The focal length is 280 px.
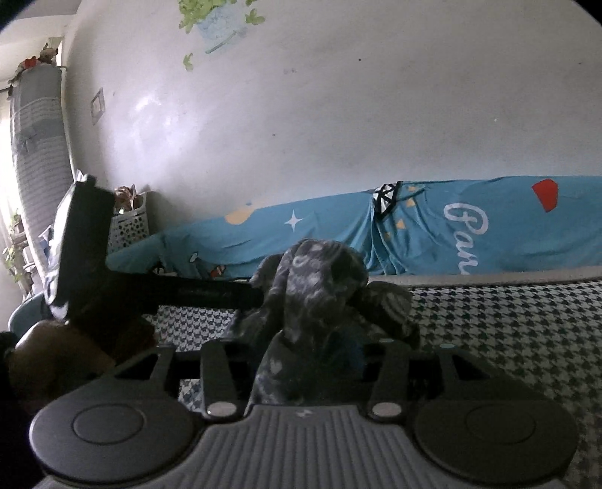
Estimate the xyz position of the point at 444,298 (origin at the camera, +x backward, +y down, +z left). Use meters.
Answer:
(-0.410, 0.058, -0.230)

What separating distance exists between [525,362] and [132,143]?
1.297 m

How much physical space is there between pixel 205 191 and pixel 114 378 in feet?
2.714

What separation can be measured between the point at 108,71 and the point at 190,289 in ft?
4.726

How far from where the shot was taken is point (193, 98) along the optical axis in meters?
0.708

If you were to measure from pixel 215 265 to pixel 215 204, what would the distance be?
0.194 metres

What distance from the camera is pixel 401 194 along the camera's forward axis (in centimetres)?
49.8

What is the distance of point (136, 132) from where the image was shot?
87.0 centimetres

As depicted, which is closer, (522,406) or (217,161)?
(522,406)

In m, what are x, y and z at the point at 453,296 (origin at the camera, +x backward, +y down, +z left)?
(-0.407, 0.055, -0.247)

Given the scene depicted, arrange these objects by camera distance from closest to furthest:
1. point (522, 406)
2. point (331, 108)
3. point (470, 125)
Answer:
point (522, 406), point (470, 125), point (331, 108)

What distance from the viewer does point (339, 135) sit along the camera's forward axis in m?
0.581

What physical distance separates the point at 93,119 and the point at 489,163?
164.1 centimetres

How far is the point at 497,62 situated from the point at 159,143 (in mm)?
1021

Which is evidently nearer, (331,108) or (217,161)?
(331,108)

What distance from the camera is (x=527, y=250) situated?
37.7cm

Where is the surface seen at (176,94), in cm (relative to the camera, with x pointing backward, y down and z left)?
(-73.1, -55.4, 41.2)

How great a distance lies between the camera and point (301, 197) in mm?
681

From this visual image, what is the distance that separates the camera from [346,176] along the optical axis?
2.002ft

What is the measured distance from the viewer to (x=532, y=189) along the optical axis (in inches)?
14.38

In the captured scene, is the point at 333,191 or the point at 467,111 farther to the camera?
the point at 333,191

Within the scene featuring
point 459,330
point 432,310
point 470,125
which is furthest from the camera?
point 470,125

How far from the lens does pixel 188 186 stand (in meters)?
0.833
